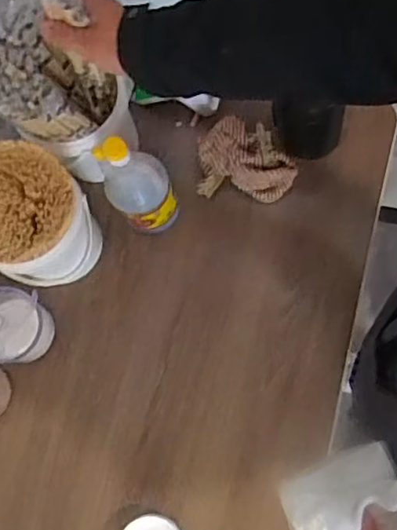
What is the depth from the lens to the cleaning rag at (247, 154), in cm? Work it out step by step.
Edge pixels: (199, 163), (296, 163)
Real span across the line of sight ~ 15.4 cm
Span in the image = 296 - 199 = 97 px
Focal length ~ 580 px
Distance from the camera = focal length * real span / span in the image = 580 * 15.4 / 97 = 92.1 cm
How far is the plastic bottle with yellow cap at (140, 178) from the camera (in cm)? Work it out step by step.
Edge pixels: (116, 136), (151, 232)
Real span across the line of sight ~ 14.4 cm
Span in the image = sqrt((151 - 116)**2 + (232 - 136)**2) = 102 px
Distance from the camera = focal length * real span / span in the image = 580 * 14.4 / 102 = 81.9 cm
